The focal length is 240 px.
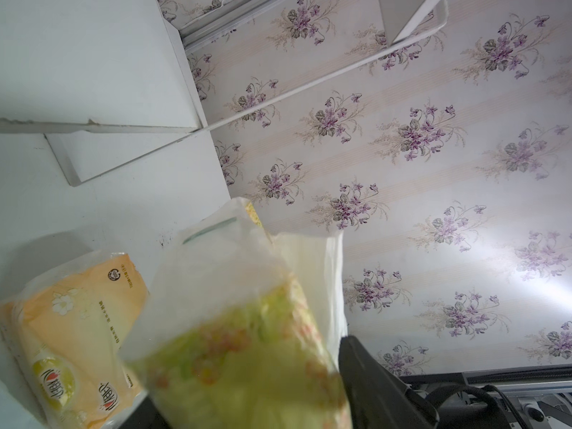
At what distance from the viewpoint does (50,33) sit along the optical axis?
0.334 feet

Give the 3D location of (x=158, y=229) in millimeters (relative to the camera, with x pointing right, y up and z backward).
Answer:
(-191, -21, -352)

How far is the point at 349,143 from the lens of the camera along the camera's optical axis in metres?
0.630

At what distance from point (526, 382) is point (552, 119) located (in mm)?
577

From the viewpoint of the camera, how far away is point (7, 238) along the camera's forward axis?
0.190m

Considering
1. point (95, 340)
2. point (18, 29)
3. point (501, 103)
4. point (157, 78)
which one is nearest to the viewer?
point (18, 29)

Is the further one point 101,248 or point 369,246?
point 369,246

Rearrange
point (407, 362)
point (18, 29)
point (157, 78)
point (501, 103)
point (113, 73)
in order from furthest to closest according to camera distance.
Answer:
1. point (407, 362)
2. point (501, 103)
3. point (157, 78)
4. point (113, 73)
5. point (18, 29)

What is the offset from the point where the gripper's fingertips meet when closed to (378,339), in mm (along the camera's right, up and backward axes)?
(267, -287, -610)

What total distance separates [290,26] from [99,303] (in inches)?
26.69

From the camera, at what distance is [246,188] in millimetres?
699

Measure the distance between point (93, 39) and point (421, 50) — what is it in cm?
66.6

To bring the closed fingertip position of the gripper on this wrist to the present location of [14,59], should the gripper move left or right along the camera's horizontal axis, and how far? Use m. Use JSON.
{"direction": "left", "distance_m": 0.100}

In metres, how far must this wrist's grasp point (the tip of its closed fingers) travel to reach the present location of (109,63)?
0.165

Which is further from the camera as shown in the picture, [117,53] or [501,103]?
[501,103]

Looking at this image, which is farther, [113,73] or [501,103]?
[501,103]

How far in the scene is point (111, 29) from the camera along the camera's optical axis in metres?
0.137

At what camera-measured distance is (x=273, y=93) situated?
64.2cm

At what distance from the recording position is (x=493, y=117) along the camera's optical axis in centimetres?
56.6

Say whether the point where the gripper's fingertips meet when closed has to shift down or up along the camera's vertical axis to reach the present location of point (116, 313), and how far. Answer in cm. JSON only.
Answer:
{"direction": "down", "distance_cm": 4.0}

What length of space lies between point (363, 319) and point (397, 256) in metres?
0.197

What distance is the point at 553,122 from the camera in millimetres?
548

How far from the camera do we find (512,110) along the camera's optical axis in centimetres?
55.7

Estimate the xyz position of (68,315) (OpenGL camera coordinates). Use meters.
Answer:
(-0.176, -0.077, -0.188)

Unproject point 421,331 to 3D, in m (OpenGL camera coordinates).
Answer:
(0.369, -0.299, -0.678)

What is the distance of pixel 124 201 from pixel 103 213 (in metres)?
0.034

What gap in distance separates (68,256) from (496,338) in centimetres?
89.9
